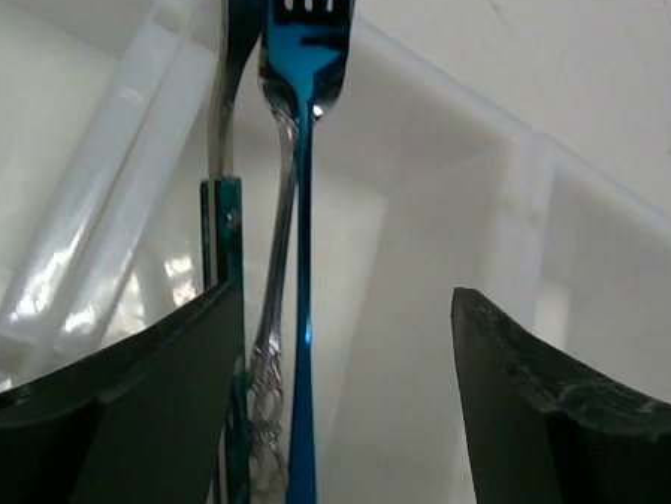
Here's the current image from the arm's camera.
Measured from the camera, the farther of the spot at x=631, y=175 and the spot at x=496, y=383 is the spot at x=631, y=175.
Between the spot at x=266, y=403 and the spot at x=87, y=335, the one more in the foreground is the spot at x=87, y=335.
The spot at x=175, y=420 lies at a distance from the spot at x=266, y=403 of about 9.8 centimetres.
